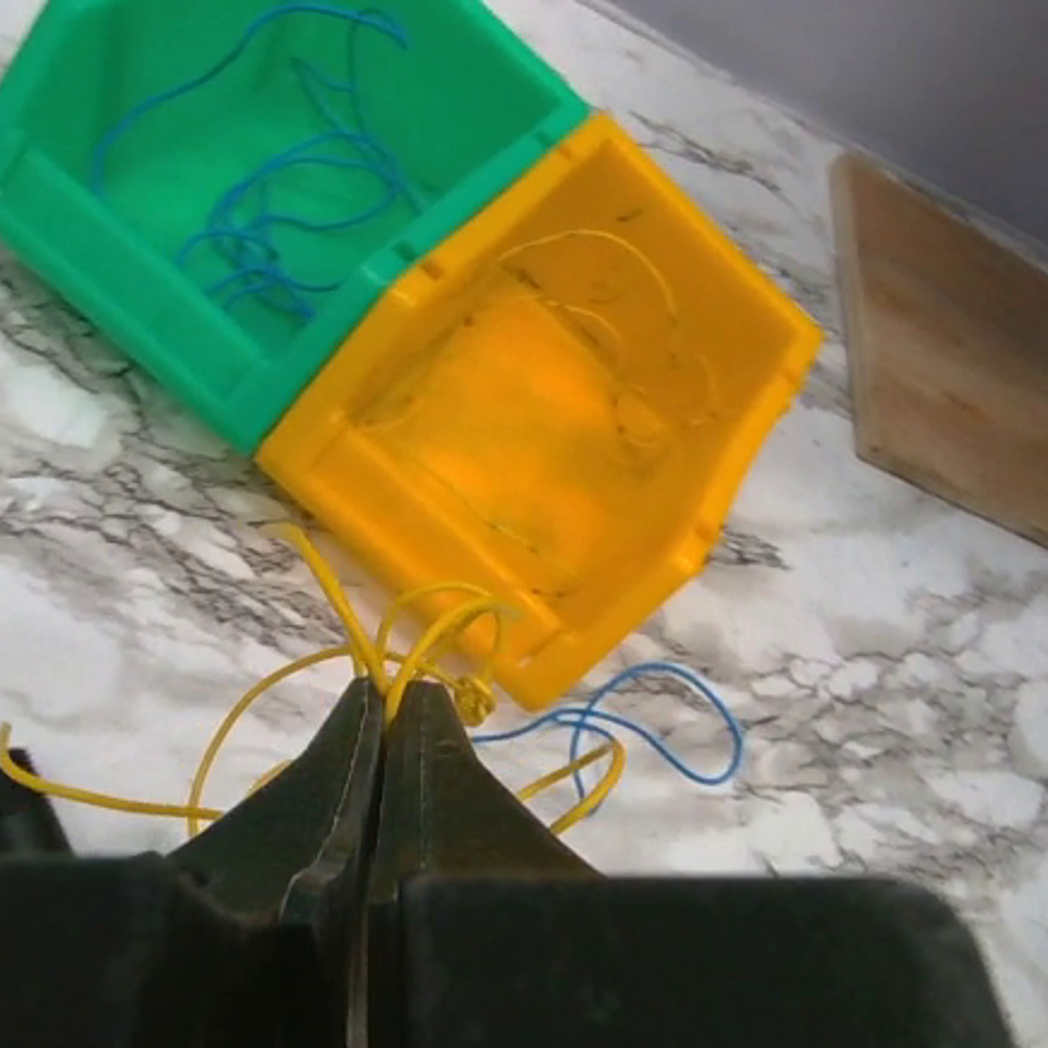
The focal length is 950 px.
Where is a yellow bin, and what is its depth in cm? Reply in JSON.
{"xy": [539, 426], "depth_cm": 37.5}
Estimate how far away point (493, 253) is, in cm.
30.3
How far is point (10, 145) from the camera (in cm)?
26.8
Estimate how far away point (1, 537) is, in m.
0.27
